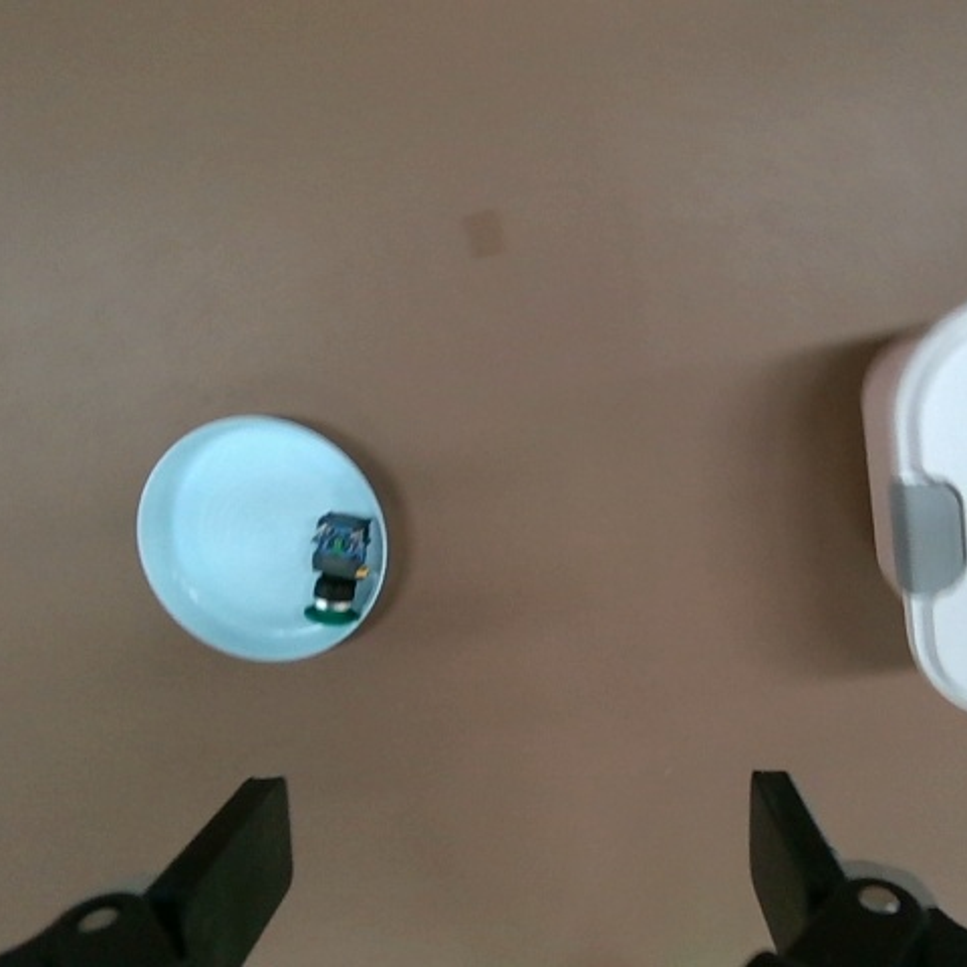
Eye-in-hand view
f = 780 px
Measured from the camera, the blue plate is 22.9 inches away.
The blue plate has a width of 7.2 inches.
